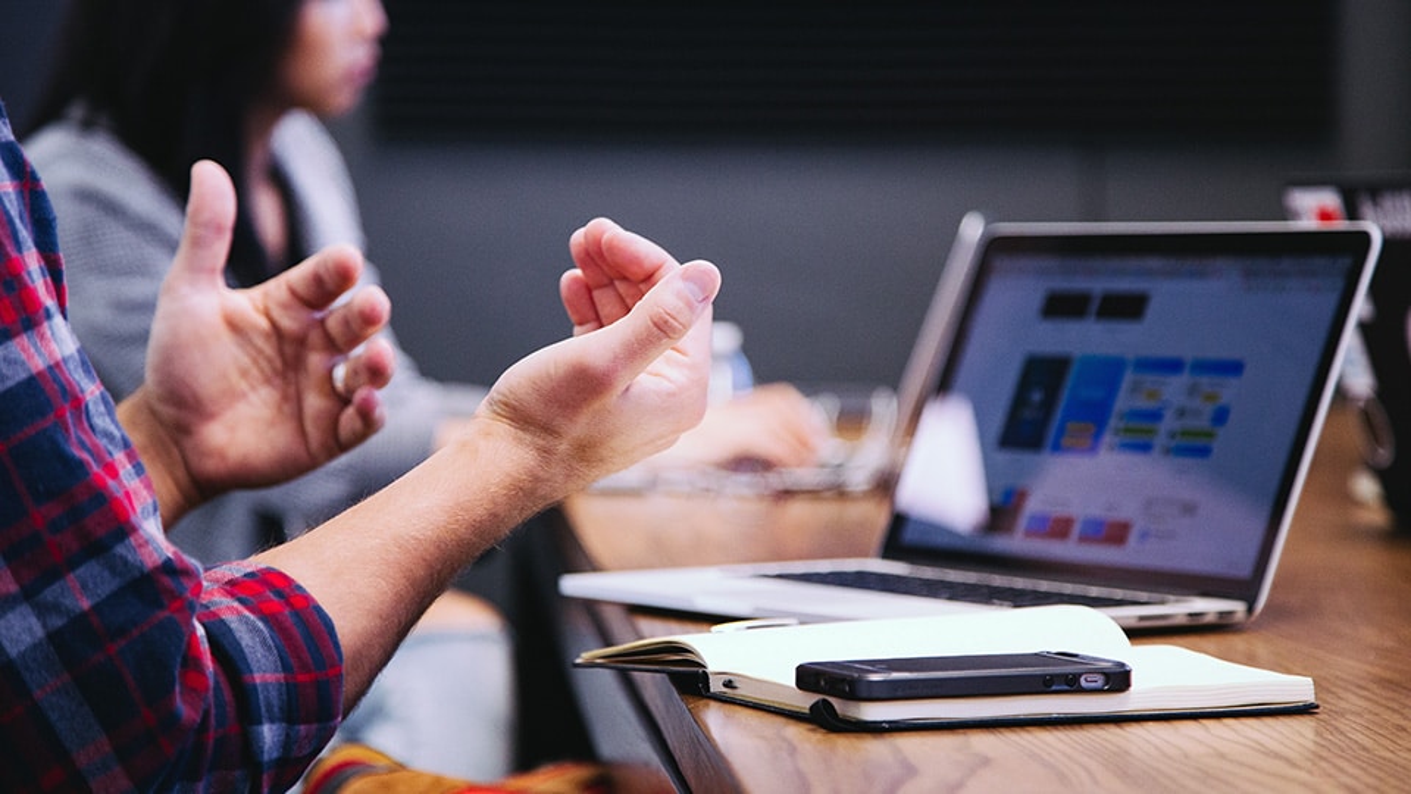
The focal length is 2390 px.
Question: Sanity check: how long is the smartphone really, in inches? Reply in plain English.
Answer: Maybe 4.8 inches.

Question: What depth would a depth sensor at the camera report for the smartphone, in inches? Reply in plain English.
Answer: Estimated at 34.1 inches.

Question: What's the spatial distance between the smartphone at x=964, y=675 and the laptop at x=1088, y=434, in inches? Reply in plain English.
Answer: Best guess: 12.6 inches.

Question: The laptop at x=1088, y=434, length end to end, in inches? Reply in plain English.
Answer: It comes to about 16.6 inches.

